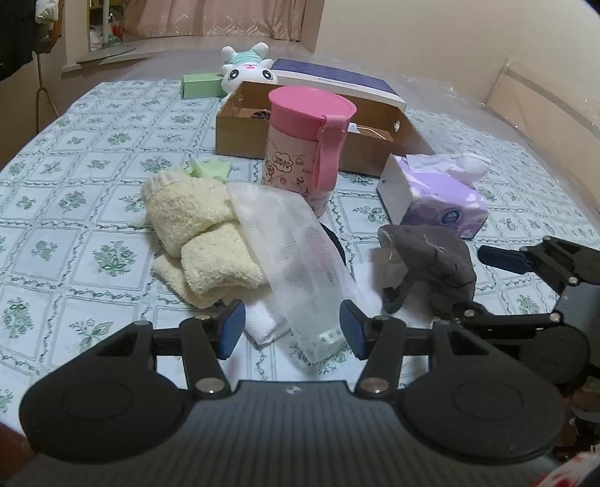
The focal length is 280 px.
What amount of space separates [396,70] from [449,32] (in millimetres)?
449

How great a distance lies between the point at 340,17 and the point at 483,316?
1500mm

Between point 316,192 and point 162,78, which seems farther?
point 162,78

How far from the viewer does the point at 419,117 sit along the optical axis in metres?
0.710

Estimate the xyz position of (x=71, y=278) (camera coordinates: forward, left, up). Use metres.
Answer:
(0.214, 0.221, -0.041)

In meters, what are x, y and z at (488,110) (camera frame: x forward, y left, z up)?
(1.275, -1.208, 0.780)

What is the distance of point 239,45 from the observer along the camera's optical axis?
131.3 cm

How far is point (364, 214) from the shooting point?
355 mm

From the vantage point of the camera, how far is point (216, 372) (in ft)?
0.218

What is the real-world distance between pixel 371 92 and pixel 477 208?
0.428m

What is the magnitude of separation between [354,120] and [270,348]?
51.2 centimetres

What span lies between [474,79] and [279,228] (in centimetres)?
189.0

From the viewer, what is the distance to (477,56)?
1173mm

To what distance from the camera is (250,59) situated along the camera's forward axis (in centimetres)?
54.1

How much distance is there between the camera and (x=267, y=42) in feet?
4.905

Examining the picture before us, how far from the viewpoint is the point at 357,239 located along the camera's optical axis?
12.61 inches

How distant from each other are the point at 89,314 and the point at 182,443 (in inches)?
8.94

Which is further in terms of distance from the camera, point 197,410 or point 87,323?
point 87,323

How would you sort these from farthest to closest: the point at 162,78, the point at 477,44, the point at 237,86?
the point at 477,44, the point at 162,78, the point at 237,86

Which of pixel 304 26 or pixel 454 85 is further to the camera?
pixel 304 26

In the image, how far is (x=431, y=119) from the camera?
724 millimetres

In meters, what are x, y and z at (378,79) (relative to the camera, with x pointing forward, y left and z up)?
(0.772, -0.281, 0.511)

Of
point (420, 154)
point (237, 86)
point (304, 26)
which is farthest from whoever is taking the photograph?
point (304, 26)
